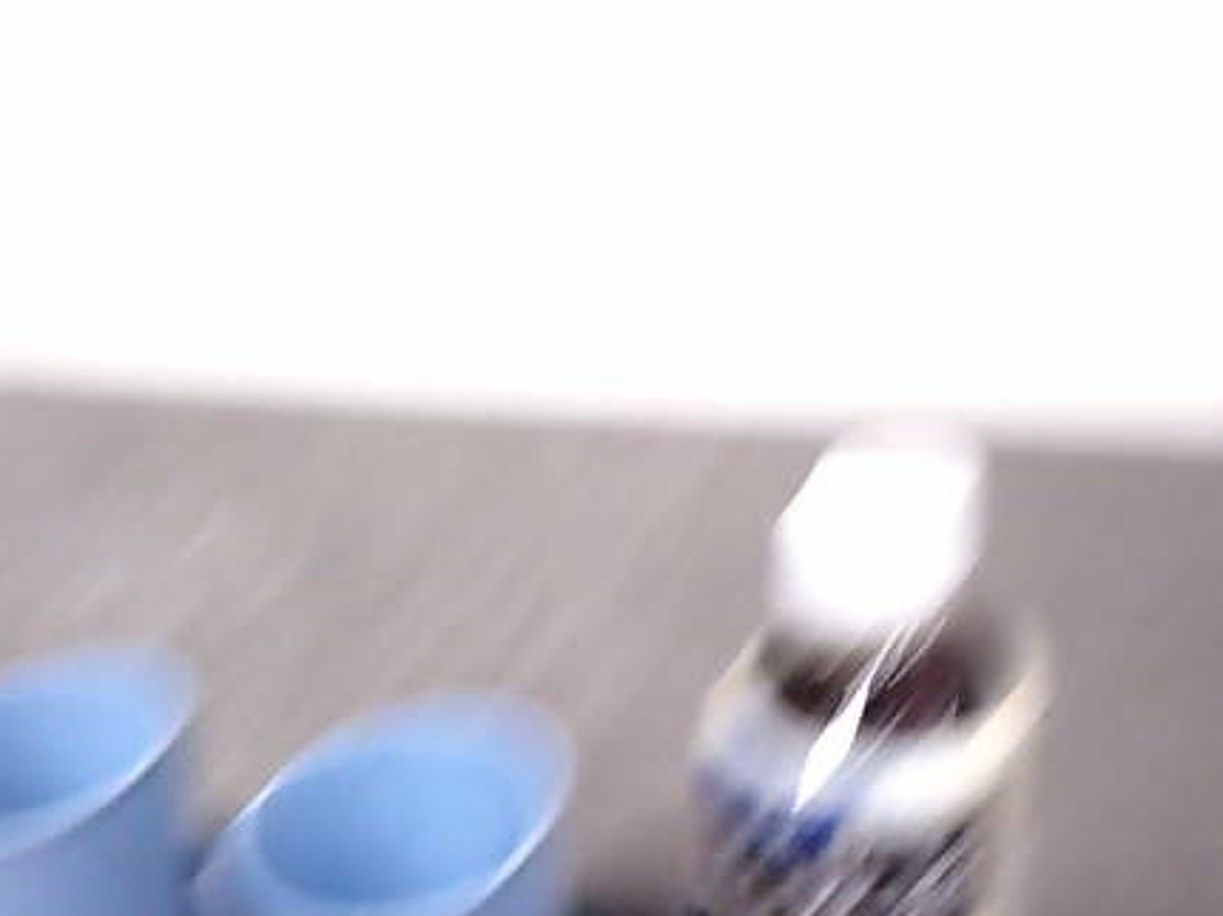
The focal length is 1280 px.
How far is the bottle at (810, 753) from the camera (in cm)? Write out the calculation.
True size ≈ 6.1 cm
Endpoints: (695, 743), (1023, 773)
Size in pixels = √((1023 − 695)² + (773 − 743)²) = 329 px
Depth = focal length × true size ÷ size in pixels = 1280 × 6.1 ÷ 329 = 23.7 cm
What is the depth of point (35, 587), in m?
0.70
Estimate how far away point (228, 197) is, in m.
0.83
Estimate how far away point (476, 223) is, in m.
0.78
